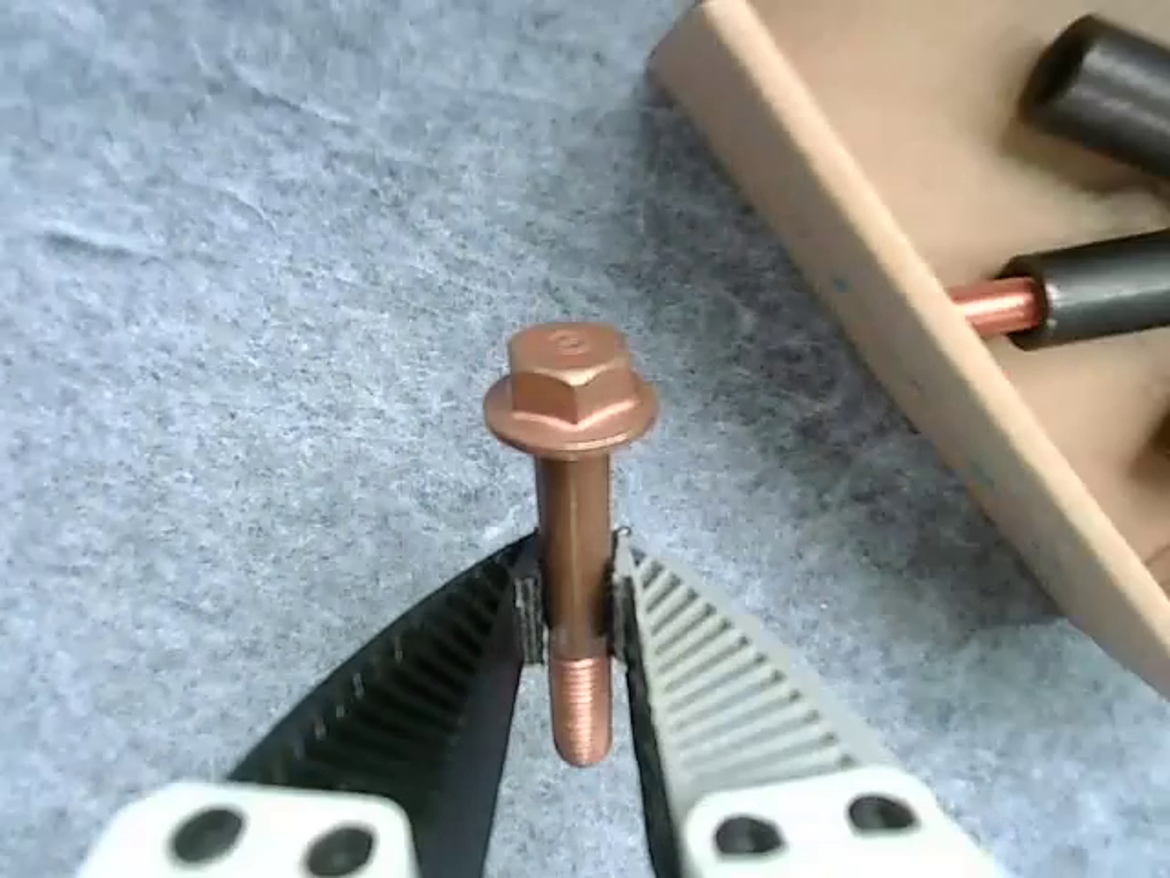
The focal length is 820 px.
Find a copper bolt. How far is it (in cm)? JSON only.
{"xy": [574, 401], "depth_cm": 9.8}
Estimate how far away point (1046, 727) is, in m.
0.19
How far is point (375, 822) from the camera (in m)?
0.07
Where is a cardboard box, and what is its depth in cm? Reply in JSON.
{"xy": [860, 117], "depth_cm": 14.6}
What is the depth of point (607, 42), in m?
0.14
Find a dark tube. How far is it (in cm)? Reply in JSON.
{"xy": [1106, 288], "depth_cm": 14.1}
